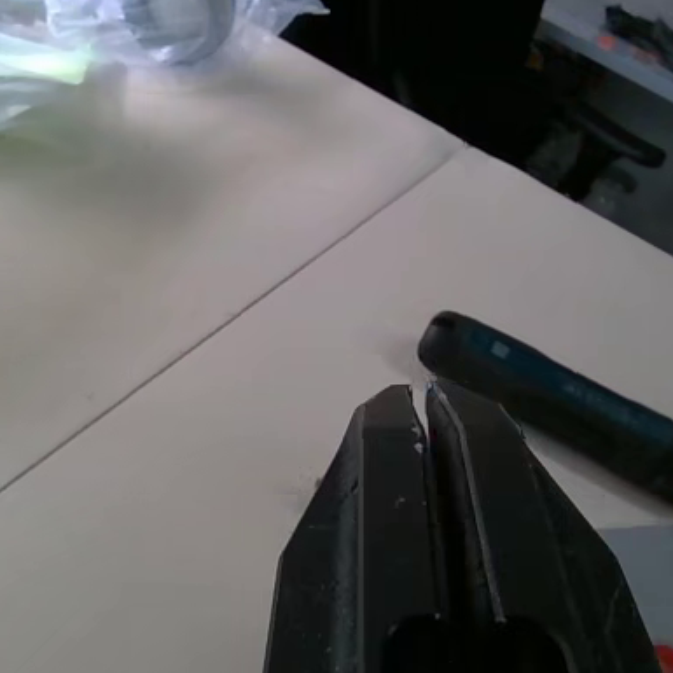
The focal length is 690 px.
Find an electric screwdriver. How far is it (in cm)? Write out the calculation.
Pixel: (626, 437)
Edges: (594, 461), (627, 399)
Span in pixels = √((627 − 594)² + (461 − 399)²) = 70 px
Actual span ≈ 3.7 cm
Depth = focal length × actual span ÷ span in pixels = 690 × 3.7 ÷ 70 = 36.5 cm
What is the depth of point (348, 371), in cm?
36.1
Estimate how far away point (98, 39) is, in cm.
33.2
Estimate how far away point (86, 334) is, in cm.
32.2
